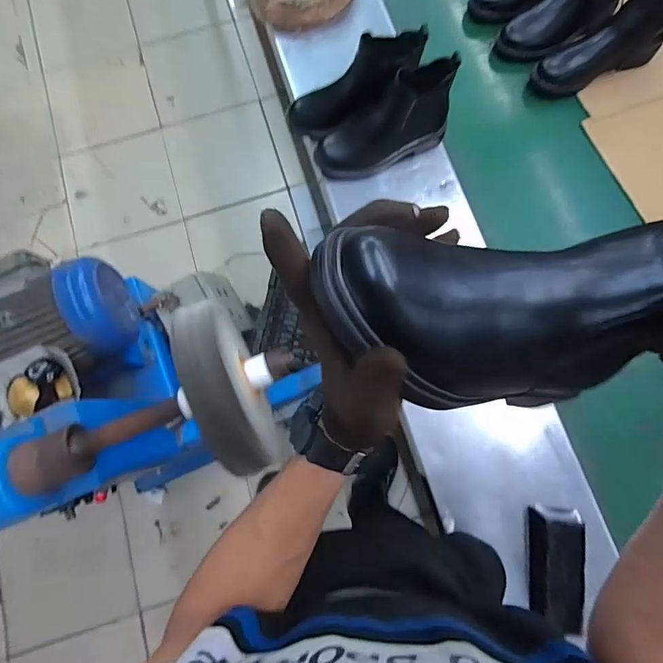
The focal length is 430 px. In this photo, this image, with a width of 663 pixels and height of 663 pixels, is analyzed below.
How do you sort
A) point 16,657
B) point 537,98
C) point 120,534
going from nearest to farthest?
point 537,98 → point 16,657 → point 120,534

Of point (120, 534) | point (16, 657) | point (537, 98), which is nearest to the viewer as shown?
point (537, 98)

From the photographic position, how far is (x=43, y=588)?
1.402 m

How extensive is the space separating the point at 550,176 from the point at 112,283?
3.020 feet

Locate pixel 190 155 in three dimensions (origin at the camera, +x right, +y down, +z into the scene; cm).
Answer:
(-53.9, -67.8, 159.1)

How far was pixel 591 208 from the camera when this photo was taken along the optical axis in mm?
790

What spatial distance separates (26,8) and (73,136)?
560 millimetres

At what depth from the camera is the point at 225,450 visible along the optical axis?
0.543 meters

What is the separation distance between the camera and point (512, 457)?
67.2 cm

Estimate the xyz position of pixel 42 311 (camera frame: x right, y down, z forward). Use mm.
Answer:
(-539, -39, 799)

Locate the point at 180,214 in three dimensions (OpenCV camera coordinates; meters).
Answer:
(-0.560, -0.438, 1.566)

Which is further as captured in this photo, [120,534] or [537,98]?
[120,534]

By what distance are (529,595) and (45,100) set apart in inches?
82.11

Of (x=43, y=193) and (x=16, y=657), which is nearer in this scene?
(x=16, y=657)

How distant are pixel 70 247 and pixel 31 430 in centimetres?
107.4

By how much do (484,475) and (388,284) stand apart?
0.560 meters

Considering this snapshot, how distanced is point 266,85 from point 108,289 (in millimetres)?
1153

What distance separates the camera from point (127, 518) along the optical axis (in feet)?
4.496

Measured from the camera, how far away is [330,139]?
0.711 meters

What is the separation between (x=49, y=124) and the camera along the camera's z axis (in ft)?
5.171

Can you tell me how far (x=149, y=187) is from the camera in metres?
1.567

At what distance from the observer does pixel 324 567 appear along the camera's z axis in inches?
19.75

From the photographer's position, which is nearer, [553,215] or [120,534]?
[553,215]
